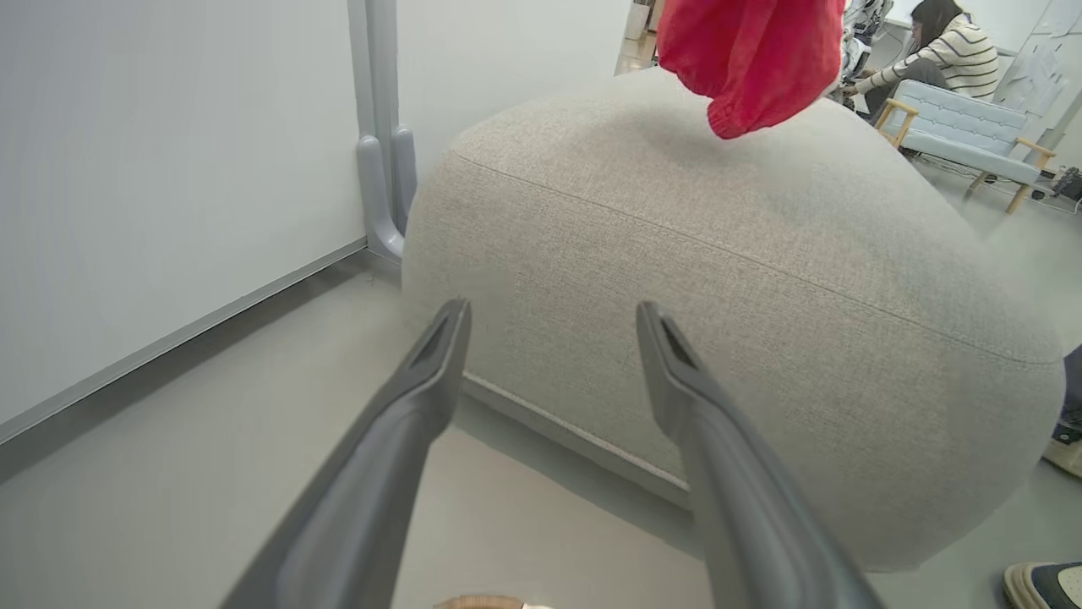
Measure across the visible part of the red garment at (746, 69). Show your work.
Actual span: about 12.6 cm
Edges: (664, 69), (838, 69)
Apparent span = 838 - 664 = 174 px
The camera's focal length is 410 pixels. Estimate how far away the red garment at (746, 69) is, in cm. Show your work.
Depth = focal length * actual span / apparent span = 410 * 12.6 / 174 = 29.7 cm
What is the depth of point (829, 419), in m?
0.283
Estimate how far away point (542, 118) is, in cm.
39.5
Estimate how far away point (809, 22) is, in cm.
27.9
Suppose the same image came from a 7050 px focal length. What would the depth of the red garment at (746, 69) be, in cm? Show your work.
Depth = focal length * actual span / apparent span = 7050 * 12.6 / 174 = 510.5 cm
